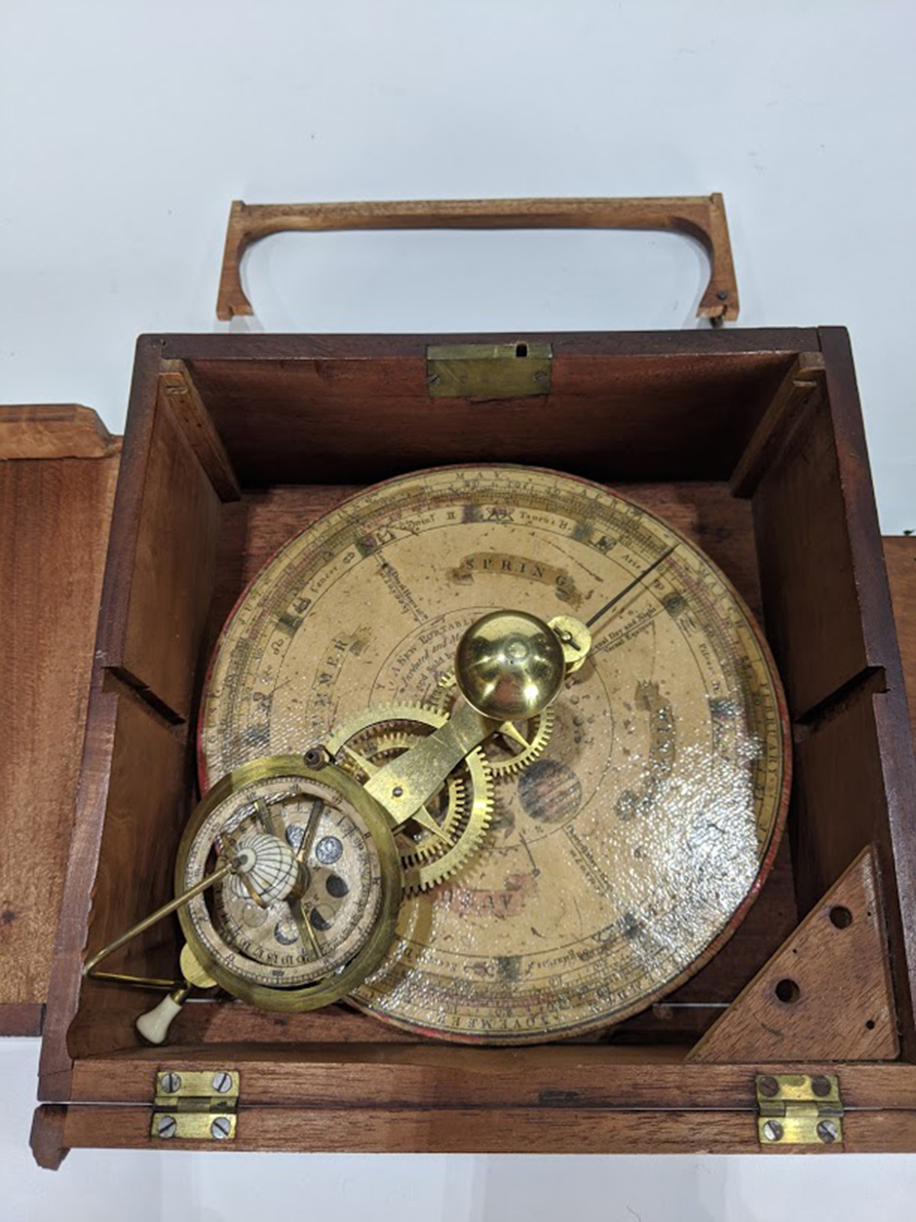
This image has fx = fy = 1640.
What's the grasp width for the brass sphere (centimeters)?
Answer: 3.7 centimetres
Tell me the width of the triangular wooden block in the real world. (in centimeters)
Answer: 6.1 centimetres
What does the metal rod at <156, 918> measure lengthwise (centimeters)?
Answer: 5.8 centimetres
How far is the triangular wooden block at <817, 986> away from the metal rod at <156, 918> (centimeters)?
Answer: 20.6 centimetres
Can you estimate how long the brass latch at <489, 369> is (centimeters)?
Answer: 4.4 centimetres
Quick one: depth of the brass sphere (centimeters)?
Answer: 54.7 centimetres
